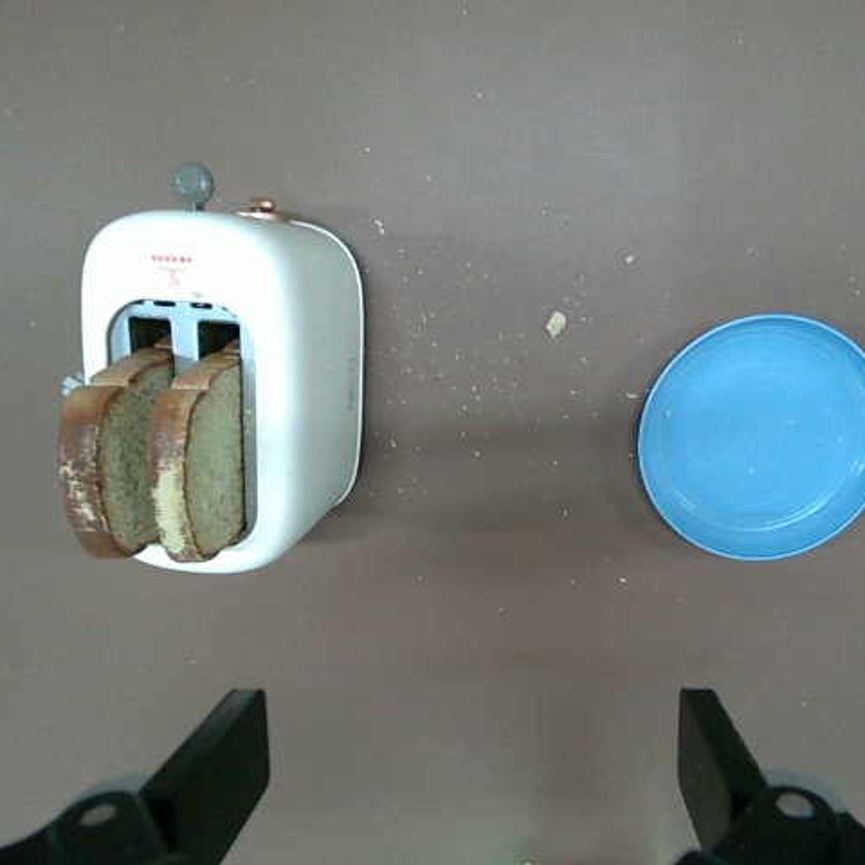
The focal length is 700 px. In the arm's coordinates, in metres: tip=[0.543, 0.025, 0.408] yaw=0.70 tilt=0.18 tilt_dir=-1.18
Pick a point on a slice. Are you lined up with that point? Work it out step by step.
Slice: at (195, 431)
Spot straight below the gripper: (534, 385)
Gap right in the picture: about -0.166 m
Gap up in the picture: about 0.019 m, ignoring height (the point only appears below the landing spot because of the viewpoint)
Picture right, in the arm's axes = (cos(yaw), sin(yaw)) = (cos(0.70), sin(0.70)) = (0.765, 0.644)
Picture up, in the arm's axes = (-sin(yaw), cos(yaw)) = (-0.644, 0.765)
Move = gap right * picture right + gap up * picture up = -0.166 * (0.765, 0.644) + 0.019 * (-0.644, 0.765) = (-0.139, -0.092) m
Goal = tip + move = (0.543, 0.025) + (-0.139, -0.092) = (0.404, -0.067) m
Distance to move = sqrt((-0.139)^2 + (-0.092)^2) = 0.167 m
Lined up (within 0.02 m)? 0.167 >= 0.02, so no
